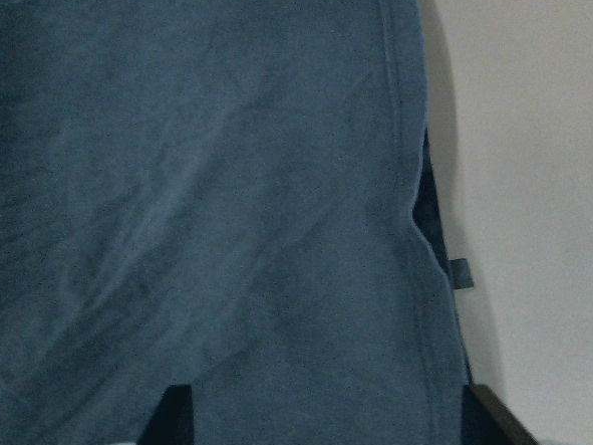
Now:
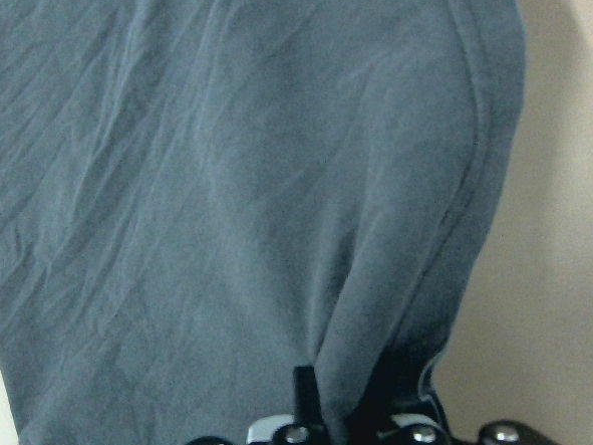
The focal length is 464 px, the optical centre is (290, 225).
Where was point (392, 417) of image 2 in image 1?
out of view
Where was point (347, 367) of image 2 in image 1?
out of view
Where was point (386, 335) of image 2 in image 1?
out of view
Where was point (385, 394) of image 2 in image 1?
out of view
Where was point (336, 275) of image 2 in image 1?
out of view
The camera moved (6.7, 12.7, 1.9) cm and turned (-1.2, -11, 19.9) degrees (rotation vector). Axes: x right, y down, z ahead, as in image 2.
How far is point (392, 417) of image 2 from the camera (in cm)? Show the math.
Same point in image 1: out of view, so can't triangulate
Estimated depth ≈ 18.0 cm
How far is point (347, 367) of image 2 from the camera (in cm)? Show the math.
Same point in image 1: out of view, so can't triangulate
Estimated depth ≈ 20.7 cm
